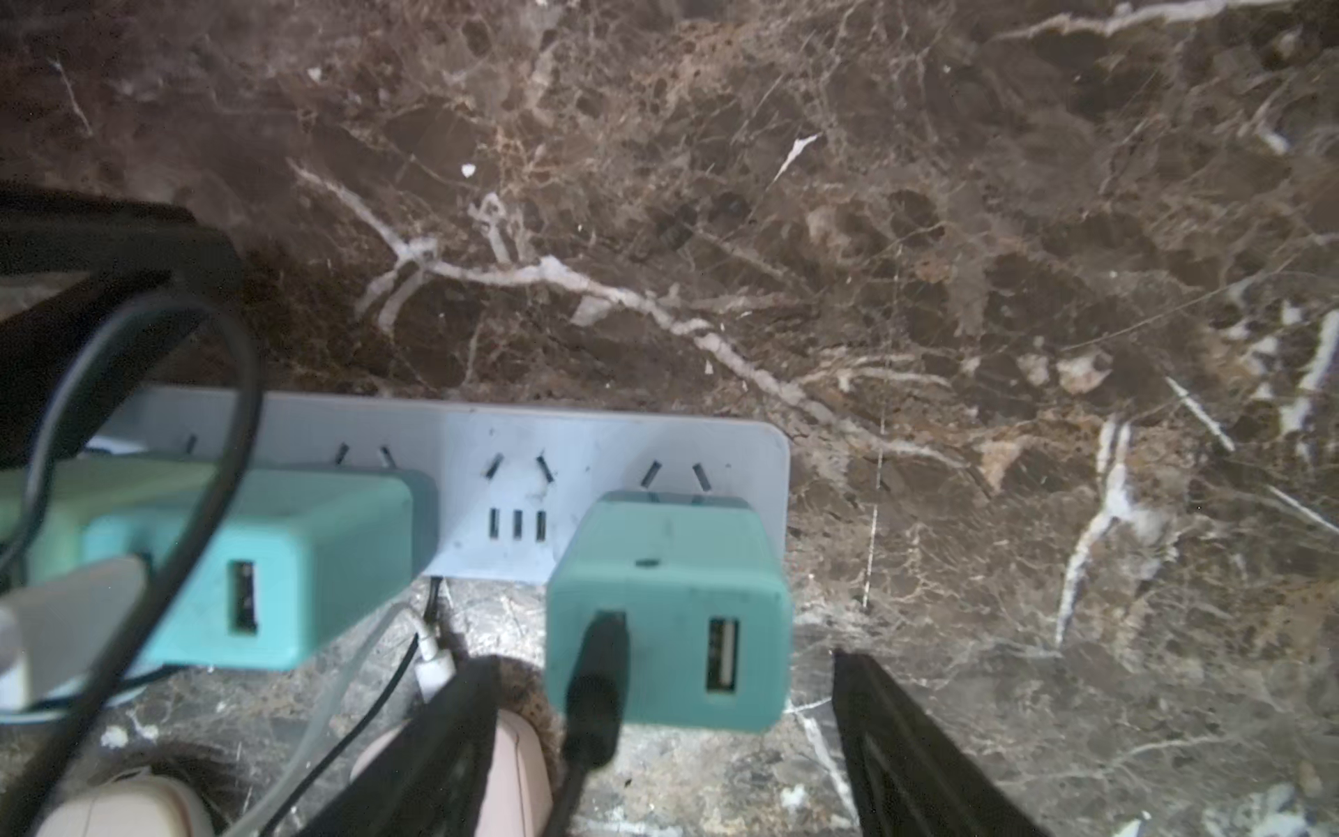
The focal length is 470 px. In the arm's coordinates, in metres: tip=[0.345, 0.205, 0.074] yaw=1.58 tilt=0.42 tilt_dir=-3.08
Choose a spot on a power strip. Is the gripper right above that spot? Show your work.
Power strip: pixel (523, 466)
Going straight down, the gripper lands at: (673, 570)
Gap right in the image ≈ -0.041 m
Gap up in the image ≈ 0.036 m
Image right, in the arm's axes = (cos(yaw), sin(yaw)) = (cos(1.58), sin(1.58)) = (-0.009, 1.000)
Image up, in the arm's axes = (-sin(yaw), cos(yaw)) = (-1.000, -0.009)
Move = gap right · image right + gap up · image up = -0.041 · (-0.009, 1.000) + 0.036 · (-1.000, -0.009) = (-0.036, -0.041) m
Goal = tip + move = (0.345, 0.205) + (-0.036, -0.041) = (0.309, 0.164) m
Length of the move = √((-0.036)² + (-0.041)²) = 0.055 m
Lined up (within 0.02 m)? 0.055 ≥ 0.02, so no
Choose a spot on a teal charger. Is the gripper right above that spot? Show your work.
Teal charger: pixel (323, 542)
Going straight down, the gripper lands at: (673, 570)
Gap right in the image ≈ -0.066 m
Gap up in the image ≈ 0.029 m
Image right, in the arm's axes = (cos(yaw), sin(yaw)) = (cos(1.58), sin(1.58)) = (-0.009, 1.000)
Image up, in the arm's axes = (-sin(yaw), cos(yaw)) = (-1.000, -0.009)
Move = gap right · image right + gap up · image up = -0.066 · (-0.009, 1.000) + 0.029 · (-1.000, -0.009) = (-0.028, -0.066) m
Goal = tip + move = (0.345, 0.205) + (-0.028, -0.066) = (0.317, 0.139) m
Length of the move = √((-0.028)² + (-0.066)²) = 0.072 m
Lined up (within 0.02 m)? 0.072 ≥ 0.02, so no
